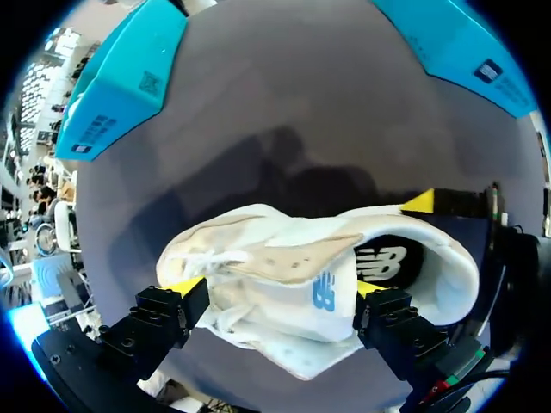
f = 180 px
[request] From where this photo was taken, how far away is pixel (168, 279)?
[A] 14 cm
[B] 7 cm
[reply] A
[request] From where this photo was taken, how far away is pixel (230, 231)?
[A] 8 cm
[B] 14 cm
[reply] B
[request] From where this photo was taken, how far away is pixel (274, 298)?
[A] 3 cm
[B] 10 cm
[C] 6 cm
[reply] B
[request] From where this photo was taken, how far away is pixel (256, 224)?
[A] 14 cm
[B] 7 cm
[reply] A
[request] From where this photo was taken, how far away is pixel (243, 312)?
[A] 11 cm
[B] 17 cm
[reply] A
